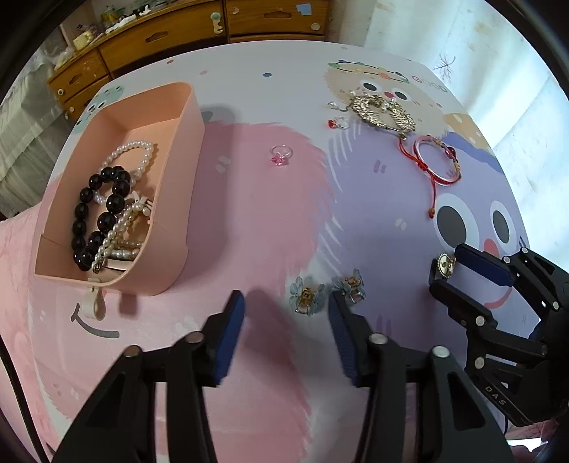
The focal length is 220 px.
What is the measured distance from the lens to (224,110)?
7.29 inches

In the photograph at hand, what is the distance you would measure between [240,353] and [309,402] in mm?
56

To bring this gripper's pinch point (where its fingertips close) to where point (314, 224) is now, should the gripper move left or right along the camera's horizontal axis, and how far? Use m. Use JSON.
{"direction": "right", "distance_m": 0.021}

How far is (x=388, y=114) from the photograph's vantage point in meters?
0.19

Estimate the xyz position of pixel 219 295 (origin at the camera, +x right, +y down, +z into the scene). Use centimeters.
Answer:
(-4.1, 3.4, 13.3)

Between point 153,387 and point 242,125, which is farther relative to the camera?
point 242,125

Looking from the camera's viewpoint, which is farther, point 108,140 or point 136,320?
point 108,140

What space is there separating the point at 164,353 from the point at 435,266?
185mm

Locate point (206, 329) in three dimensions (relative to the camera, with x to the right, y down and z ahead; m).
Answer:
(-0.032, 0.037, 0.083)

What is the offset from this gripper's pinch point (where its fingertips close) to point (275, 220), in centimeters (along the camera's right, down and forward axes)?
(-0.6, -4.9, 1.9)

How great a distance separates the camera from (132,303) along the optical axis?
0.13 meters

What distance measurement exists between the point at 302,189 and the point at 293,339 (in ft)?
0.34

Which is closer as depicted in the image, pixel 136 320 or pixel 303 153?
pixel 136 320

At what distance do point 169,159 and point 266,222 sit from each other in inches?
3.02

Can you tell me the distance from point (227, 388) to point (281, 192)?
0.14 metres

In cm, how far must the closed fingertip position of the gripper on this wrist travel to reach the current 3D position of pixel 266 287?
1.3

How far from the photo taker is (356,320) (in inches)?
3.46

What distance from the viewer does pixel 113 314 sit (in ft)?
0.41

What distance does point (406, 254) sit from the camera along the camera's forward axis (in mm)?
144

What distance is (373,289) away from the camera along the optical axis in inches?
5.36

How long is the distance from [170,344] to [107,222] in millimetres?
94

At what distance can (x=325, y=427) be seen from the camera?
0.348 ft

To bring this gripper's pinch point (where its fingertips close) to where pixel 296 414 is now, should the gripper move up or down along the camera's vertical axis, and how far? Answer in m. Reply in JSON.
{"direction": "down", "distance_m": 0.077}

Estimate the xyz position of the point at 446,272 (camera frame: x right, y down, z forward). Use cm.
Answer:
(12.8, 2.5, 13.6)

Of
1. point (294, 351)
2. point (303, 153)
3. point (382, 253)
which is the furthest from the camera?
point (303, 153)

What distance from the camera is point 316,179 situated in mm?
161

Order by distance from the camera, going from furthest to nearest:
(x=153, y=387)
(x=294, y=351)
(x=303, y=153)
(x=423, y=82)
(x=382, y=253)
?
(x=423, y=82) → (x=303, y=153) → (x=382, y=253) → (x=294, y=351) → (x=153, y=387)
